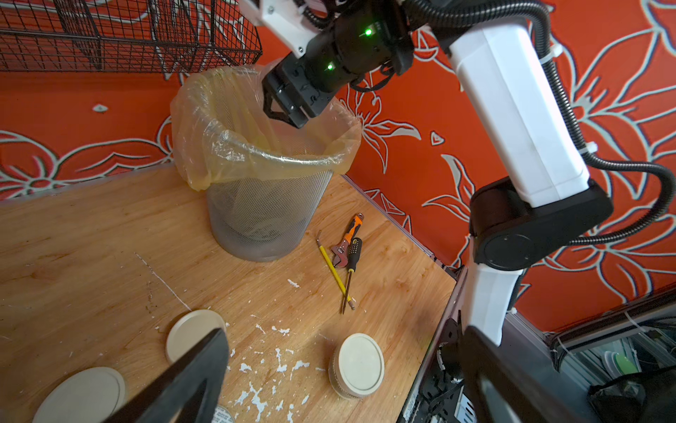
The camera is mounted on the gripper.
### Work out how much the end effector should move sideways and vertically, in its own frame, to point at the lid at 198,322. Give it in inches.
9.3 inches left, 9.7 inches down

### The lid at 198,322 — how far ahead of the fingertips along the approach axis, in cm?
20.2 centimeters

